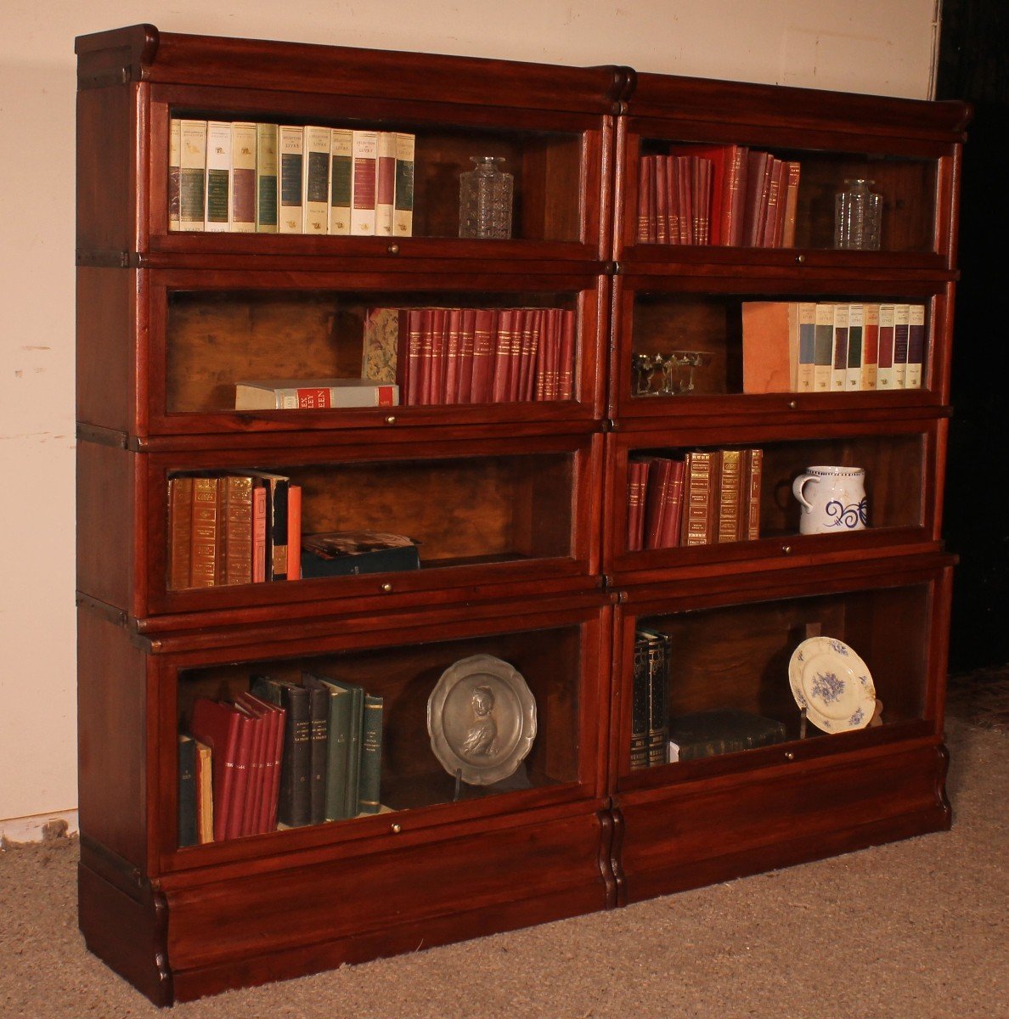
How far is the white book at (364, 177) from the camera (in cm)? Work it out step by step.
Edge pixels: (365, 131), (363, 235)
Real span ≈ 20.1 cm
Apparent span = √((365 - 363)² + (235 - 131)²) = 104 px
Focal length ≈ 1430 px
Distance from the camera = focal length · real span / apparent span = 1430 · 20.1 / 104 = 276.4 cm
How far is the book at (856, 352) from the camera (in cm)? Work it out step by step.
Edge pixels: (857, 303), (853, 391)
Real span ≈ 20.8 cm
Apparent span = √((857 - 853)² + (391 - 303)²) = 88 px
Distance from the camera = focal length · real span / apparent span = 1430 · 20.8 / 88 = 338.0 cm
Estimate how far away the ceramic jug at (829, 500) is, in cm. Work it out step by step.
Edge pixels: (792, 494), (866, 494)
Real span ≈ 17.7 cm
Apparent span = 866 - 792 = 74 px
Distance from the camera = focal length · real span / apparent span = 1430 · 17.7 / 74 = 342.0 cm
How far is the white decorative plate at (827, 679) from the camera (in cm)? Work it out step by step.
Edge pixels: (832, 637), (832, 734)
Real span ≈ 23.9 cm
Apparent span = 734 - 637 = 97 px
Distance from the camera = focal length · real span / apparent span = 1430 · 23.9 / 97 = 352.3 cm
